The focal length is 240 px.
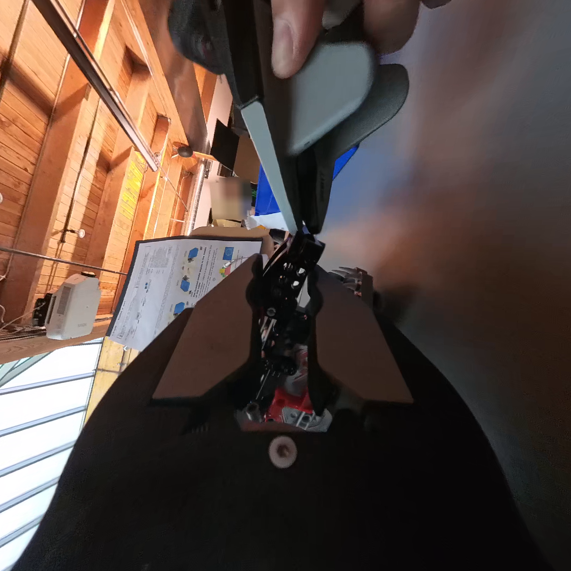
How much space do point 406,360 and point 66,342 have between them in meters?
4.09

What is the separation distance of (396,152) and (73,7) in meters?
5.04

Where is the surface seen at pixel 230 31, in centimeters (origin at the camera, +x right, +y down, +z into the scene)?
(-2.2, -10.2, 9.6)

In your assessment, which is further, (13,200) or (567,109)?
(13,200)

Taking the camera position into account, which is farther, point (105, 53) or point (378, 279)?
point (105, 53)

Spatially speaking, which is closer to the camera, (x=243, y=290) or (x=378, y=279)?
(x=243, y=290)

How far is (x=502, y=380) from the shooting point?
3.22 inches

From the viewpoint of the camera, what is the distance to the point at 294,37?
9.1 centimetres

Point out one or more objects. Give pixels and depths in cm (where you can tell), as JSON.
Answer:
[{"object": "instruction sheet", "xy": [173, 287], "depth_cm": 57.2}, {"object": "blue bin", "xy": [268, 194]}, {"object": "lego model", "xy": [284, 324], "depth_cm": 13.2}]

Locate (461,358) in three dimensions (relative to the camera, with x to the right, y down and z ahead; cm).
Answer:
(7.2, 3.0, 9.8)

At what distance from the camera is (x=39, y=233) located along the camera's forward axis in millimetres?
2842

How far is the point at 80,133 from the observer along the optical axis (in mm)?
3122

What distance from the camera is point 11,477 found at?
4.07 metres

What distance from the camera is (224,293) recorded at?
103 mm

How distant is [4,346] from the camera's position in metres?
2.29

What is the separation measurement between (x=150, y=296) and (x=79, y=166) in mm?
4331

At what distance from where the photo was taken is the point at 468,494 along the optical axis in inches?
1.85

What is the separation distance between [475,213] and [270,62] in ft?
0.36
